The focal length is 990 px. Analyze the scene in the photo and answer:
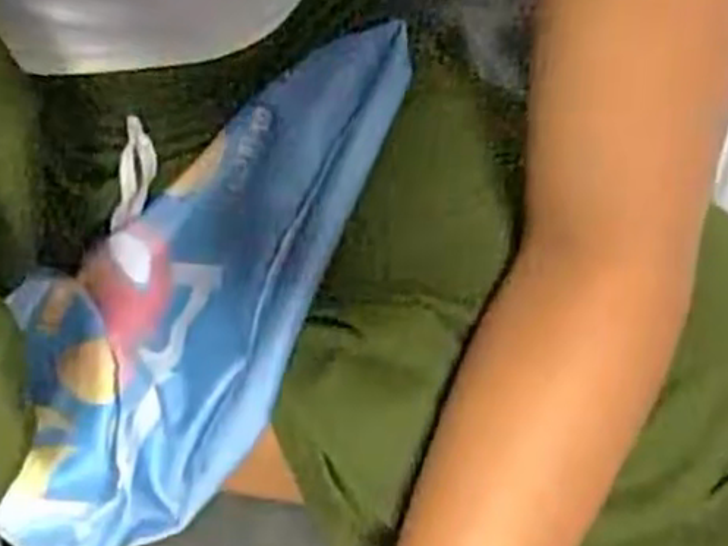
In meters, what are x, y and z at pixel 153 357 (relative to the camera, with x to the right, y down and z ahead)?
(-0.098, 0.039, 0.463)

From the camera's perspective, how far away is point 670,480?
370mm

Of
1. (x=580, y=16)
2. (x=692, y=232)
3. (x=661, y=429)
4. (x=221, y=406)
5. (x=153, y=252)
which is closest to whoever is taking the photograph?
(x=580, y=16)

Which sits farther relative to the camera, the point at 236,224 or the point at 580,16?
the point at 236,224

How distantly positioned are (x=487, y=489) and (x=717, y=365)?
10.9cm

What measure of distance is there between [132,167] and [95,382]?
0.324ft

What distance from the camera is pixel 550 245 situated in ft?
1.083

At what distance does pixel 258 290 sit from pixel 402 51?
5.06 inches

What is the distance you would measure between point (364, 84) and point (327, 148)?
36 mm

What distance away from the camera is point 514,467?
331 mm

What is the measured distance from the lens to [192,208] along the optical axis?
1.540 ft

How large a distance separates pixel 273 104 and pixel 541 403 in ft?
0.637

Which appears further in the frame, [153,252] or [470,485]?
[153,252]

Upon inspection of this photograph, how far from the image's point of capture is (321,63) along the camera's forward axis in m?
0.452

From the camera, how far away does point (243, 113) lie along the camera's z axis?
17.74 inches

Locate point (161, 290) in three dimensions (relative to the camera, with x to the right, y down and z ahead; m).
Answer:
(-0.098, 0.008, 0.478)

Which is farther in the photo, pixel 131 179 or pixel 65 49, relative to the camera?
pixel 131 179

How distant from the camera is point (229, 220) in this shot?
0.458 metres

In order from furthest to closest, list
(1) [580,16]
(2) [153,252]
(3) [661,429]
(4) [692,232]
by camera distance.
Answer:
(2) [153,252], (3) [661,429], (4) [692,232], (1) [580,16]

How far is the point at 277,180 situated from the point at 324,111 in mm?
38

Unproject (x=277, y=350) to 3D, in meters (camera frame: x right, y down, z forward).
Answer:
(-0.037, 0.033, 0.425)

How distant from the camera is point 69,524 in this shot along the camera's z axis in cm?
46.6

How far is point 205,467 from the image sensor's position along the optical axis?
445 mm
